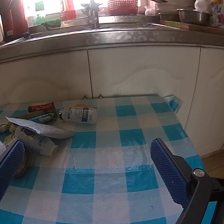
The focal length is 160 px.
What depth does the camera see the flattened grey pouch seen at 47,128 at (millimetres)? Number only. 279
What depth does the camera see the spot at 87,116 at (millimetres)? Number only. 377
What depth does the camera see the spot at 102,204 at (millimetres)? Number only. 221
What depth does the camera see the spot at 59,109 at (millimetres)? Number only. 462
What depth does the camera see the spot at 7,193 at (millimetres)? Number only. 213
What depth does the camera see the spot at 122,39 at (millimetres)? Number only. 406
